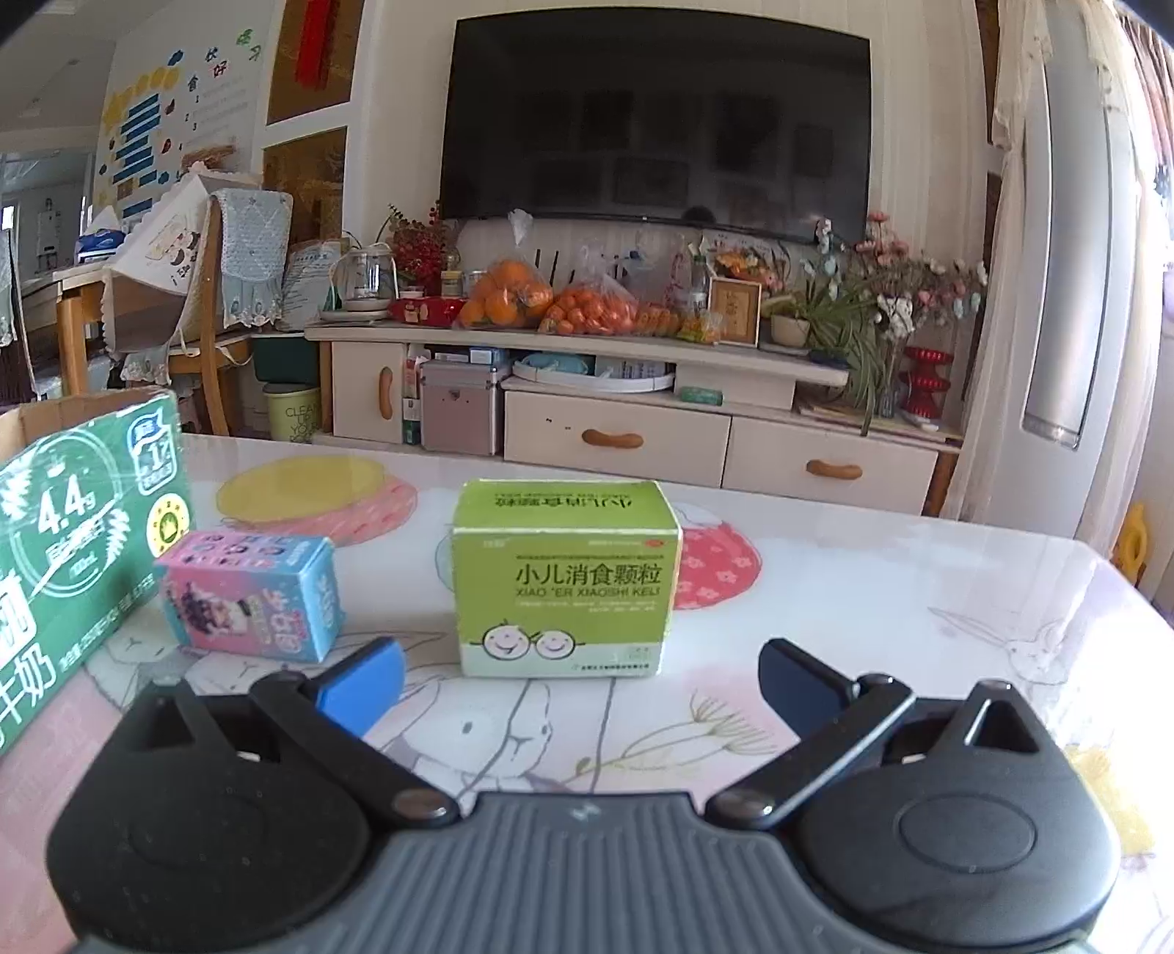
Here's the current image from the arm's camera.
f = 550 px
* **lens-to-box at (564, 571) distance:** 18.7 centimetres
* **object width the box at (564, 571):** 7.8 centimetres
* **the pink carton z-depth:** 18.7 centimetres
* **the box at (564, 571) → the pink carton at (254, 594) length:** 12.5 centimetres
